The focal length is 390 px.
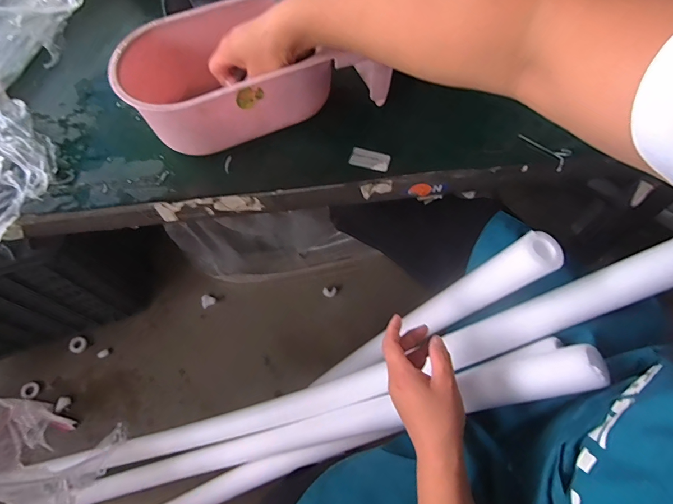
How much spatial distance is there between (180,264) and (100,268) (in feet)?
0.65

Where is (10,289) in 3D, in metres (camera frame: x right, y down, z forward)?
(-0.678, 0.077, 0.804)

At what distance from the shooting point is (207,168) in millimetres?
446

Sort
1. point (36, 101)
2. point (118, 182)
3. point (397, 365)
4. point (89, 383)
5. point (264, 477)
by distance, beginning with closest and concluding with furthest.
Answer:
point (397, 365), point (118, 182), point (36, 101), point (264, 477), point (89, 383)

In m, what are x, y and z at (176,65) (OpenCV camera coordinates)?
(-0.191, -0.223, 0.462)

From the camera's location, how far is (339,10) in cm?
32.6

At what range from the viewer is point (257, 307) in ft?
3.63

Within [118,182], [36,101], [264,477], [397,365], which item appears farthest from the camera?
[264,477]

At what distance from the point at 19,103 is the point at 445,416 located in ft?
2.03

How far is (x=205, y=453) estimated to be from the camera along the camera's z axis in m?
0.74

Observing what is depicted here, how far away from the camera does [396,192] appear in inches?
19.56

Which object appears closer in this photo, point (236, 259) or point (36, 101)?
point (36, 101)

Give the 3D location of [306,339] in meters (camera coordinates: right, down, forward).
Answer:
(-0.084, 0.246, 1.082)

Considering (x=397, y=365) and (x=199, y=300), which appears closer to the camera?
(x=397, y=365)

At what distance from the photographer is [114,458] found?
0.79 meters

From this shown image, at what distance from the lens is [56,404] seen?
3.207 ft

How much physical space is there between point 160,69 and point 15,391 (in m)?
0.98

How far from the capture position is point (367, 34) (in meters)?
0.33

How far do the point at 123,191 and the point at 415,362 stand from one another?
0.39 metres

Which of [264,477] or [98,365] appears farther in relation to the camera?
[98,365]

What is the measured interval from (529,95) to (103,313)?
1119mm

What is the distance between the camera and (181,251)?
1107mm

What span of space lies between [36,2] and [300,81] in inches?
16.73
